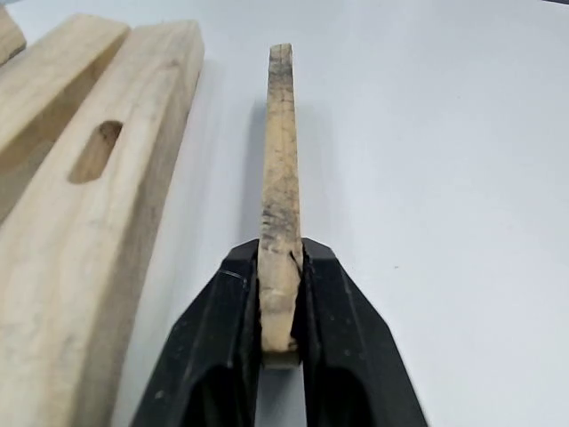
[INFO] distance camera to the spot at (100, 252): 8 cm.
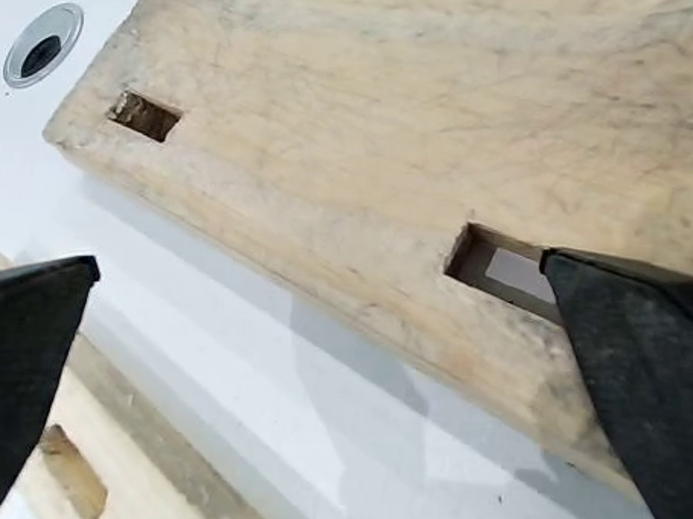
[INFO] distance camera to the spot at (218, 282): 16 cm.
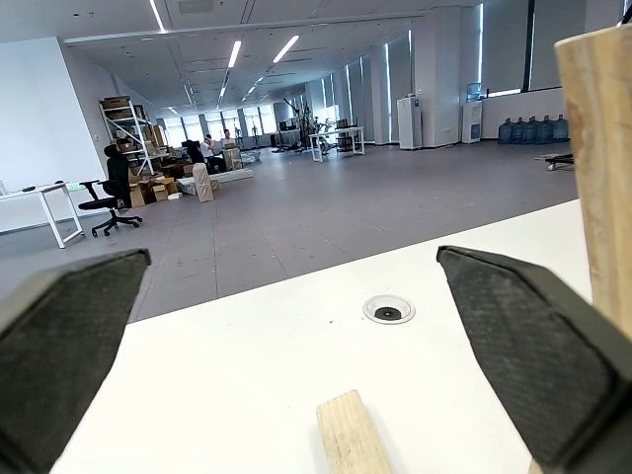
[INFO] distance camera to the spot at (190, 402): 29 cm.
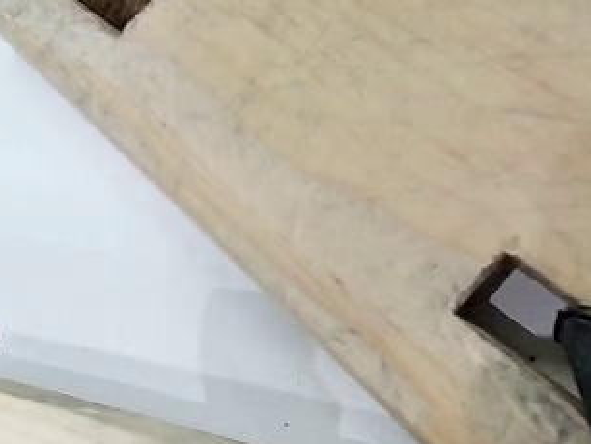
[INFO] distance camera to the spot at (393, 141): 11 cm.
